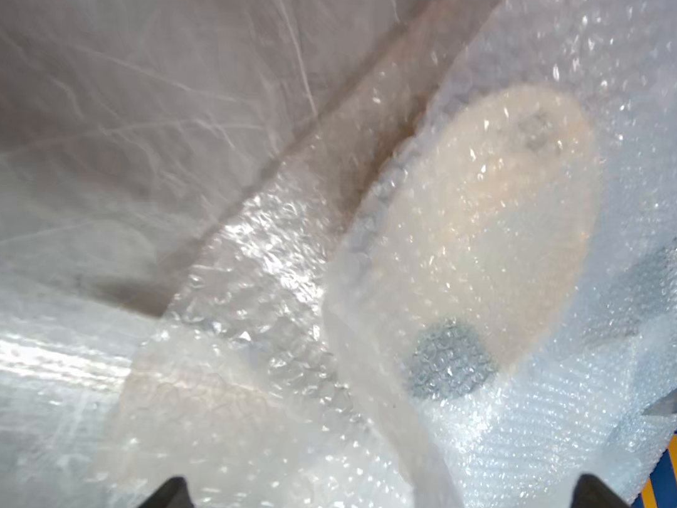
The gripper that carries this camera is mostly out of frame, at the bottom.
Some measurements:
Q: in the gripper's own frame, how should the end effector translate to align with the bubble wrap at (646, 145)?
right: 14.9 centimetres, up: 3.5 centimetres
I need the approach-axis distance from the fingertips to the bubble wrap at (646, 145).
about 17.8 centimetres
